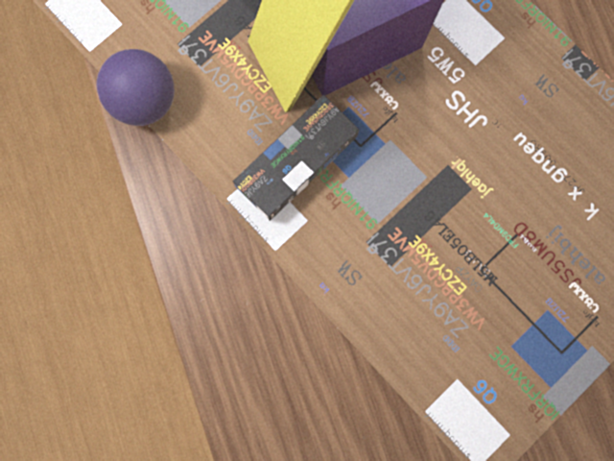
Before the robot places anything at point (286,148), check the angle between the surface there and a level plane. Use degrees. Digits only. 0
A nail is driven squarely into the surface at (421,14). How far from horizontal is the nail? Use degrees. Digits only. 0
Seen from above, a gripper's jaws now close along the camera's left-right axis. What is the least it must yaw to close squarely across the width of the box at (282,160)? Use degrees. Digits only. 40
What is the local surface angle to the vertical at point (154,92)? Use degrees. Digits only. 39
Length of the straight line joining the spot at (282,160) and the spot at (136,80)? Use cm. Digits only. 14.0
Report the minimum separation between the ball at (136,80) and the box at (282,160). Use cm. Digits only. 8.6
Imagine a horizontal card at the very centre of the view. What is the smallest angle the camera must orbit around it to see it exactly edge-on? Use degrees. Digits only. 82
